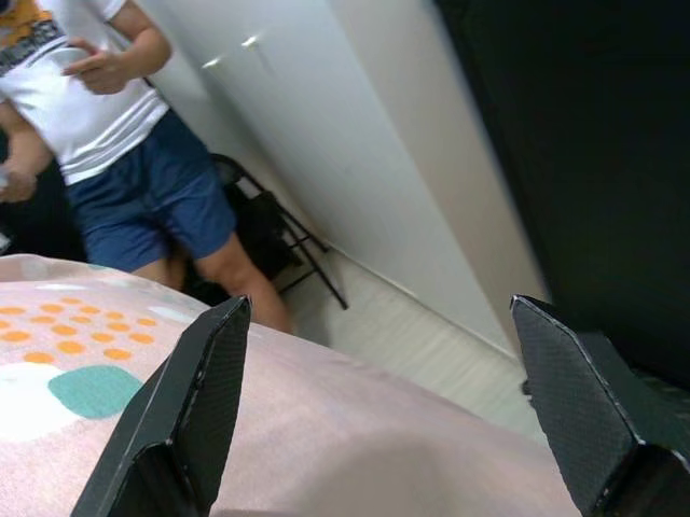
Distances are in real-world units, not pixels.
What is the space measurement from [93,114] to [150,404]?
1.162 metres

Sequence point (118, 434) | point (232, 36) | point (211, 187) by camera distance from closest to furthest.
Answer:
point (118, 434) < point (232, 36) < point (211, 187)

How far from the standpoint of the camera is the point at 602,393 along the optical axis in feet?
0.247

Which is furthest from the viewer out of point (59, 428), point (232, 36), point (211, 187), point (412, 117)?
point (211, 187)

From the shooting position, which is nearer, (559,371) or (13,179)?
(559,371)

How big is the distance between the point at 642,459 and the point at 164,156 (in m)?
1.175

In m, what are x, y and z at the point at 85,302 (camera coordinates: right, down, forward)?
(-0.132, 0.024, 0.221)

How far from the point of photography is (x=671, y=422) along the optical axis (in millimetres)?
67

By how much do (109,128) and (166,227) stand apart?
10.60 inches

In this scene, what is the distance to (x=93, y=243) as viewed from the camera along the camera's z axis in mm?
1071

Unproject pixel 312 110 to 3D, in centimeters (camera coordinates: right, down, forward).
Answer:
(-6.8, -29.8, 89.8)

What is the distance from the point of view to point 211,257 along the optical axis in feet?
3.857

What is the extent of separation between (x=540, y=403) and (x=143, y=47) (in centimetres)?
119.9

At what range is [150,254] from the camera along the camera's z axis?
1.104 metres

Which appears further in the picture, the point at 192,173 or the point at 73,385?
the point at 192,173

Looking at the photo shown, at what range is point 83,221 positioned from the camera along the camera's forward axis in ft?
3.571

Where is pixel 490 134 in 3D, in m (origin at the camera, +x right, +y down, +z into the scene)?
(0.248, -0.208, 0.747)

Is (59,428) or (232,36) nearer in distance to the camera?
(59,428)

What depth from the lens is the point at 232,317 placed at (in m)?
0.098

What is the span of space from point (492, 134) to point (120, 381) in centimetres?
72.4

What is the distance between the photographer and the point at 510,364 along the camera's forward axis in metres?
1.115

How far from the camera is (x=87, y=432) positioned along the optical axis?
118 mm
